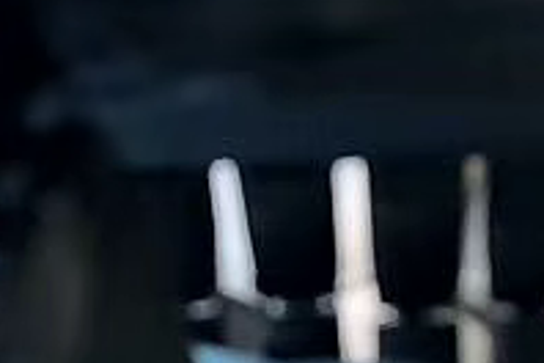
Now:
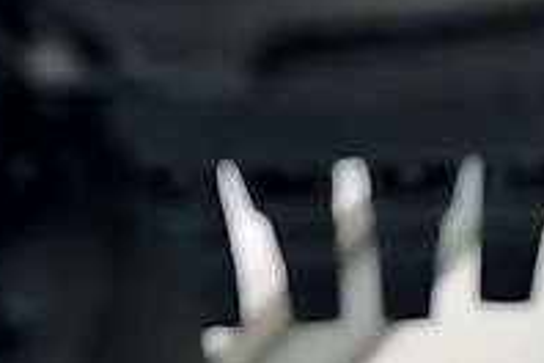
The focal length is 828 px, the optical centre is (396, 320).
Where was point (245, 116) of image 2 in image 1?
on the gripper
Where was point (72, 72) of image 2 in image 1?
on the gripper
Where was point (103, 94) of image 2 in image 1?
on the gripper
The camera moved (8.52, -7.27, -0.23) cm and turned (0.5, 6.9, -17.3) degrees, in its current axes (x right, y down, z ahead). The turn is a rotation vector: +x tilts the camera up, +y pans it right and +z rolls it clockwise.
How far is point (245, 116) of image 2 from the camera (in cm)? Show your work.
Same point in image 1: it moves with the camera, so can't triangulate
Estimated depth: about 6.6 cm
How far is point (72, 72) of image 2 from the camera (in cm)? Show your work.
Same point in image 1: it moves with the camera, so can't triangulate
Estimated depth: about 5.9 cm
